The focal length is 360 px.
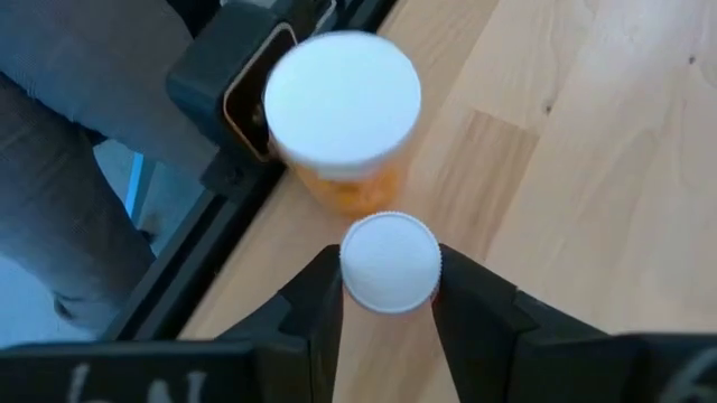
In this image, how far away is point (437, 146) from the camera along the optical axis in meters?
0.171

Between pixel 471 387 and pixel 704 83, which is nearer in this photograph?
pixel 471 387

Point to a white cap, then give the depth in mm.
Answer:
(391, 260), 92 mm

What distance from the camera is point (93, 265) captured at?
60.5 cm

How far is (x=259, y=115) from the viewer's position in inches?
5.49

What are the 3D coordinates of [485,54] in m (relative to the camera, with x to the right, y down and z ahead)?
(0.066, -0.074, 0.185)

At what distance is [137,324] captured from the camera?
0.510 feet

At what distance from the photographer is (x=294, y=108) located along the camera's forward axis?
0.104 meters

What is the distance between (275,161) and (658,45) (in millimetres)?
197

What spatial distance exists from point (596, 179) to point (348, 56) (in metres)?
0.124

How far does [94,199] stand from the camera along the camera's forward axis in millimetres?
566

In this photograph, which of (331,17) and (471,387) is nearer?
(471,387)

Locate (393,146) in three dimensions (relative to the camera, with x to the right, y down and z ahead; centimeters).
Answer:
(1.0, -1.4, 9.9)

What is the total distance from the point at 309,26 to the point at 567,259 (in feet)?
0.490

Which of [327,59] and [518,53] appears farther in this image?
[518,53]

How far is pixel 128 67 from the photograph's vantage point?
444mm

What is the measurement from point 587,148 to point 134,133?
0.546 m

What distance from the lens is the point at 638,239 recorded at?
0.149 metres
